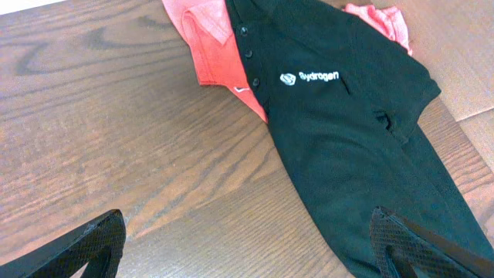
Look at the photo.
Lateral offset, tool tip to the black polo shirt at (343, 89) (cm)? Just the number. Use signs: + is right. 13.9
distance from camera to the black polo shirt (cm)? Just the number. 35.6
